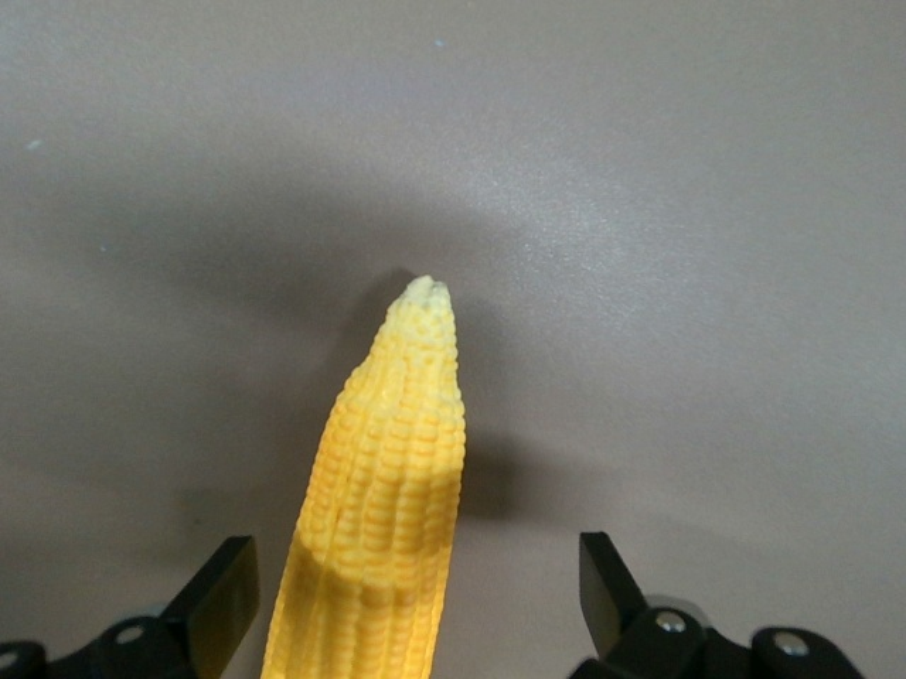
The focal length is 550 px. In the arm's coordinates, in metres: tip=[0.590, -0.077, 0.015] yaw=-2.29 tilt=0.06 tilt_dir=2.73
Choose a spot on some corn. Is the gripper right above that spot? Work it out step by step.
Corn: pixel (378, 494)
Where the gripper would land: (420, 541)
Gap right in the picture ≈ -0.009 m
Gap up in the picture ≈ 0.028 m
Picture right, in the arm's axes = (cos(yaw), sin(yaw)) = (cos(-2.29), sin(-2.29)) = (-0.659, -0.752)
Picture up, in the arm's axes = (-sin(yaw), cos(yaw)) = (0.752, -0.659)
Move = gap right * picture right + gap up * picture up = -0.009 * (-0.659, -0.752) + 0.028 * (0.752, -0.659) = (0.027, -0.012) m
Goal = tip + move = (0.590, -0.077) + (0.027, -0.012) = (0.617, -0.089) m
Length of the move = sqrt(0.027^2 + (-0.012)^2) = 0.030 m
Lined up (within 0.02 m)? 0.030 >= 0.02, so no
